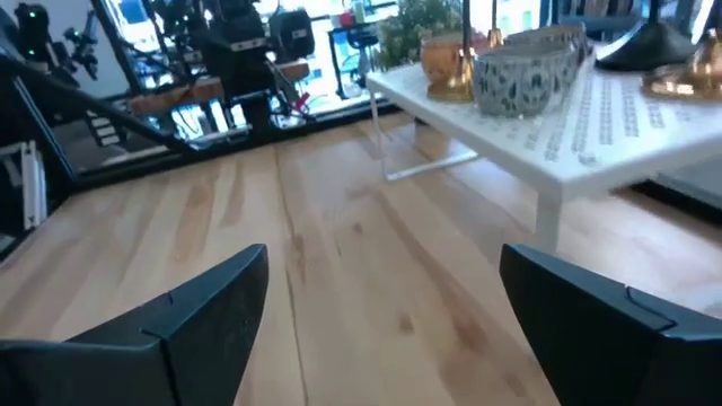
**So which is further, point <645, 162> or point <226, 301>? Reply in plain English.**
It's point <645, 162>.

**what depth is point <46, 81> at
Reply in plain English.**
The depth is 57.3 centimetres.

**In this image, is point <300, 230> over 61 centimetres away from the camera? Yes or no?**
no

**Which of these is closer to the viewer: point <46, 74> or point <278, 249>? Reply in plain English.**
Point <278, 249>, by the look of it.

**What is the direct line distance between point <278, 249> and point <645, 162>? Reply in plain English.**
I'd say 31.7 centimetres.

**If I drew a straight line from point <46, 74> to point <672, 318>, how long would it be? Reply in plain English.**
Estimated: 77.8 centimetres.

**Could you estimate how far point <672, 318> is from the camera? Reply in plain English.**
6.3 centimetres.

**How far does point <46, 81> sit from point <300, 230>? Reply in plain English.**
roughly 50.6 centimetres

